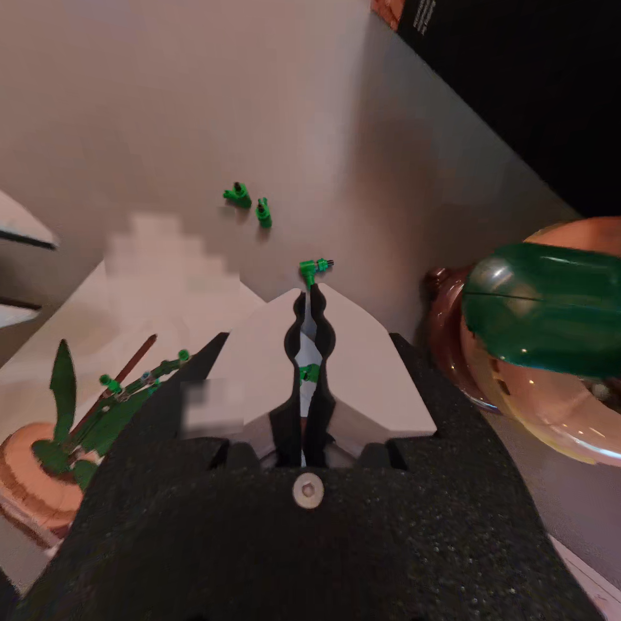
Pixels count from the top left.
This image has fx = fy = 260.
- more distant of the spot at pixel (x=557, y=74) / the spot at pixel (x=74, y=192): the spot at pixel (x=74, y=192)
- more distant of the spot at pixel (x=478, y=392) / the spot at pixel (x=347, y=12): the spot at pixel (x=347, y=12)
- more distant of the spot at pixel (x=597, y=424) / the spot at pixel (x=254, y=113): the spot at pixel (x=254, y=113)
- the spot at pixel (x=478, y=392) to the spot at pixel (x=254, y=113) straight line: 7.9 inches
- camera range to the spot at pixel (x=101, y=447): 5.7 inches
